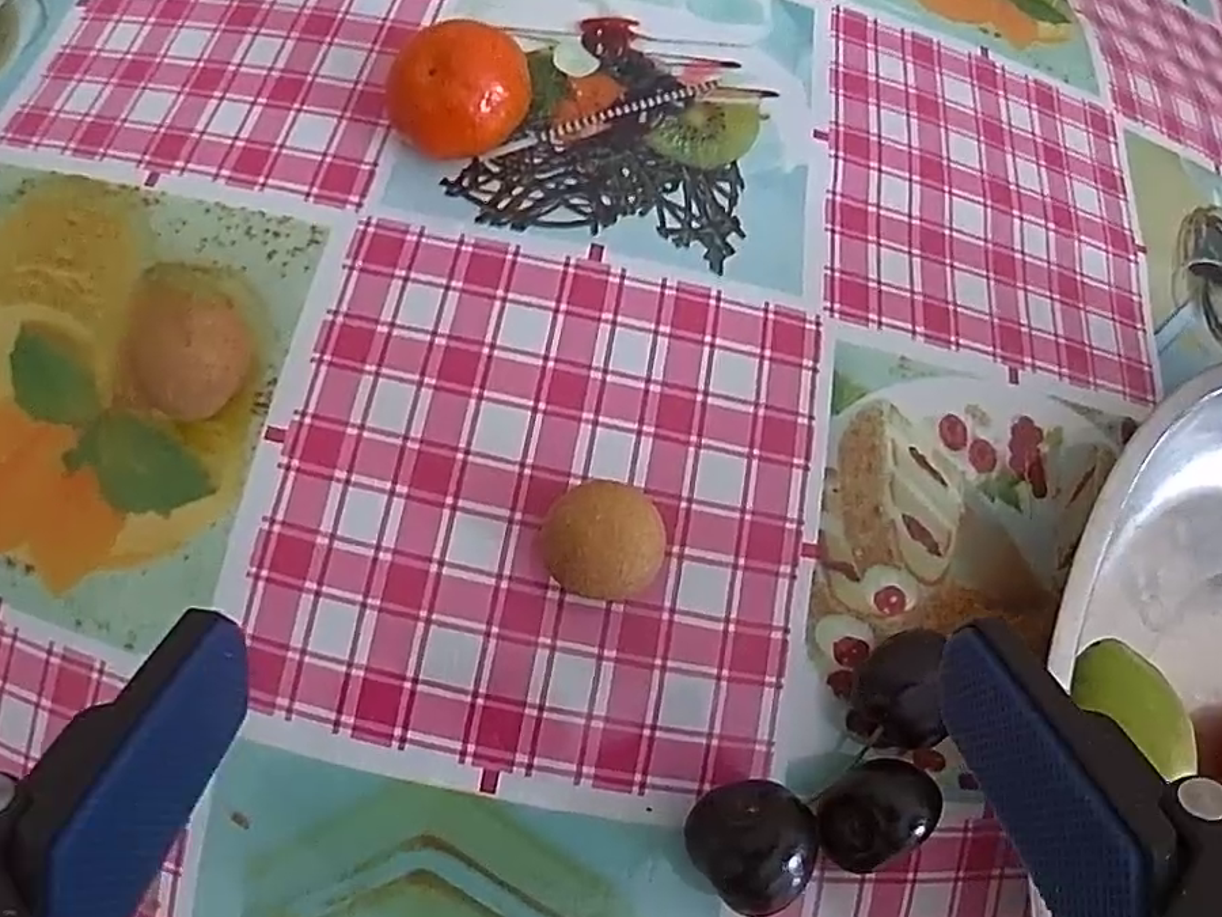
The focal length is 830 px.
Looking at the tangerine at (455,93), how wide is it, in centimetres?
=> 3.7 cm
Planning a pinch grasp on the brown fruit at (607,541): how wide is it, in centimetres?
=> 2.6 cm
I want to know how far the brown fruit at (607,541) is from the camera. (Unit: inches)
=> 6.5 in
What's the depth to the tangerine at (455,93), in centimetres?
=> 19.6 cm
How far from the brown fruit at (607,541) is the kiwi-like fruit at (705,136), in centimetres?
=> 12.7 cm
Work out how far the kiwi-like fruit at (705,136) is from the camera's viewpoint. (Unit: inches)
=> 9.2 in
